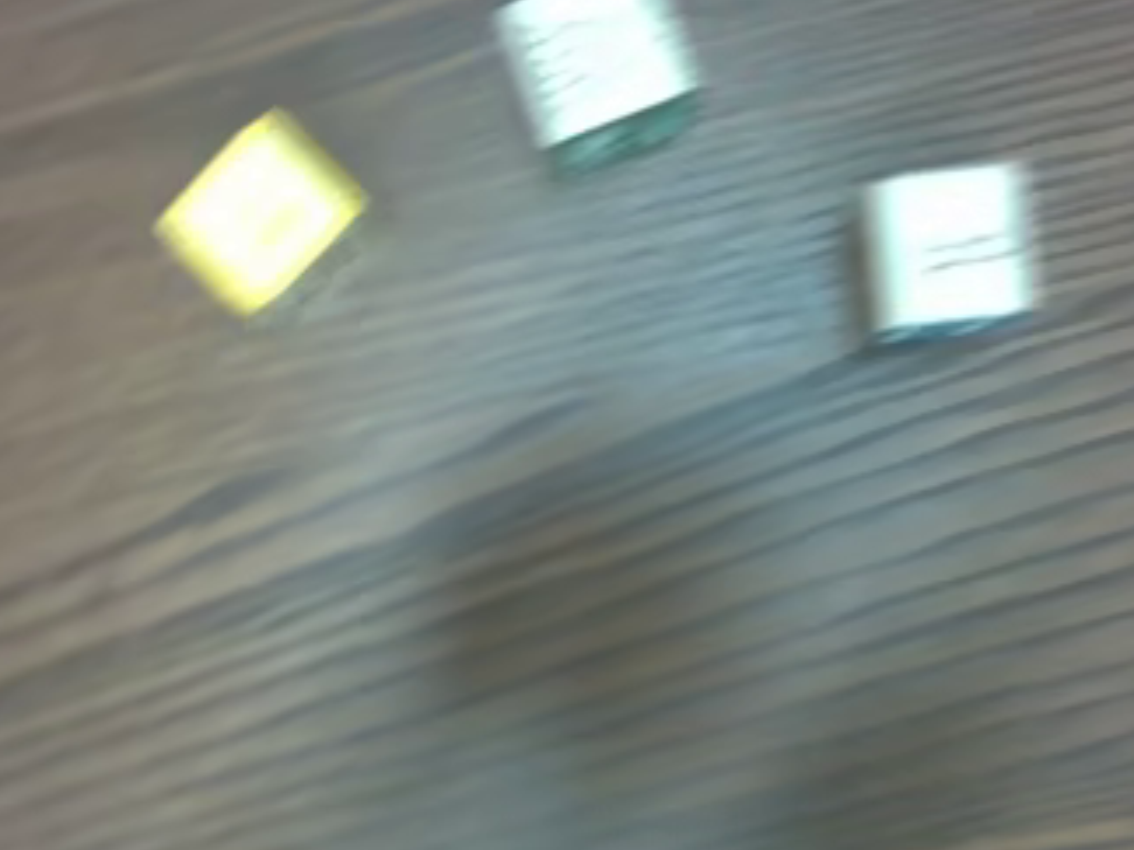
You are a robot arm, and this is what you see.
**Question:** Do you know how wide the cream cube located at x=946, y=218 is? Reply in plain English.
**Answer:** Edge to edge, the cream cube located at x=946, y=218 spans 3.3 cm.

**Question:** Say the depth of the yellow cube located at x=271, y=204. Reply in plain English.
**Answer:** From where the picture was taken, the yellow cube located at x=271, y=204 is about 23.6 cm away.

